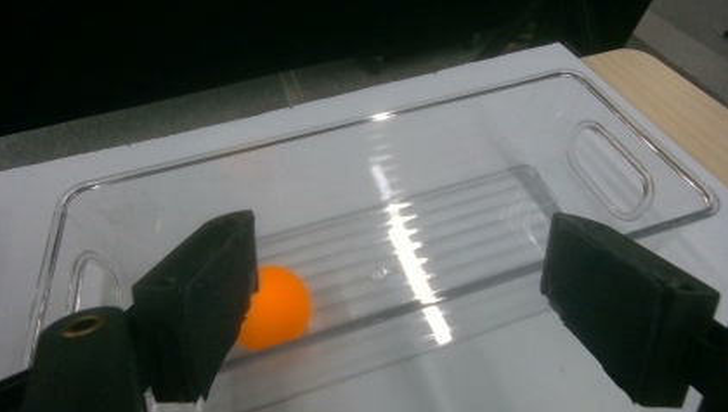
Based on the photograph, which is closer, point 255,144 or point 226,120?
point 255,144

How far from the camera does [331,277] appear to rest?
21.3cm

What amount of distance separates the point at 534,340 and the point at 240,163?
17.1cm

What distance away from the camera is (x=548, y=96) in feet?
0.675

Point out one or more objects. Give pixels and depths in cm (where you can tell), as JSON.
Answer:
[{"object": "ball", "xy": [278, 307]}, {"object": "tray", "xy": [605, 128], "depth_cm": 18.9}]

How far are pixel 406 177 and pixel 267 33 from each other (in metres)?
1.082

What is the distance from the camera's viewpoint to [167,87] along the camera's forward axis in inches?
46.69

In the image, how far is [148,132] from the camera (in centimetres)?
123.3

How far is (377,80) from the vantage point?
1.382m

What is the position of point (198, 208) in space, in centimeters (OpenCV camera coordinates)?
(-8.7, 0.1, 19.8)

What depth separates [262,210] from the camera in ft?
0.711

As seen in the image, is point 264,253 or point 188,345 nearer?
point 188,345

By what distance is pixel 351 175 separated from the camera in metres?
0.218

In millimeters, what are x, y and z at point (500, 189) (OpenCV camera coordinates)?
(88, -11, 244)

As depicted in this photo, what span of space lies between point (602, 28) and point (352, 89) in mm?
804

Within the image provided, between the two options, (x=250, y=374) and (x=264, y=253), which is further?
(x=264, y=253)

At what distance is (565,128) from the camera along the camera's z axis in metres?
0.214

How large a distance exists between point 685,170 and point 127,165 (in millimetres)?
327
